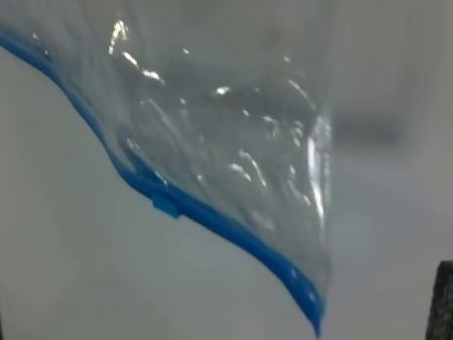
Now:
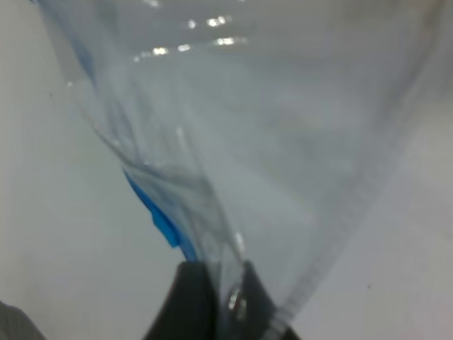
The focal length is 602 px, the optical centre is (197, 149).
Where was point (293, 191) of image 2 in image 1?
[220, 174]
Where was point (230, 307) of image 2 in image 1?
on the gripper
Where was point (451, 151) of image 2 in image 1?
[319, 121]
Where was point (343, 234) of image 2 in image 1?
[256, 200]
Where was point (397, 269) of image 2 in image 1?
[293, 219]
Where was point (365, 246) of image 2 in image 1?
[271, 206]
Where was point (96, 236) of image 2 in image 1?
[64, 244]
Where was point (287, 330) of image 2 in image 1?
on the gripper
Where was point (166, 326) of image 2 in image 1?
on the gripper
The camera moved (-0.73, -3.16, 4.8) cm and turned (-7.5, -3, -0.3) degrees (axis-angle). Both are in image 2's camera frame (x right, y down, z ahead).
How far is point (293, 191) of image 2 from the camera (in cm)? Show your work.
Same point in image 1: (220, 174)
Lens distortion: small
Corrected for the turn = (220, 174) rotated by (7.5, 3, 0.3) degrees = (252, 95)
Disparity in y = 95 - 191 = -96 px
Pixels from centre = 95 - 149 = -54 px
Depth = (focal length · move down - pixels from centre · move ahead) / disparity = (602 · (-3.16) - (-54) · 4.8) / (-96) = (-1902.32 - (-259.2)) / (-96) = -1643.12 / (-96) = 17.1 cm
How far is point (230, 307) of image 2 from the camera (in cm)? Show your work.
Same point in image 1: it moves with the camera, so can't triangulate
Estimated depth ≈ 9.8 cm
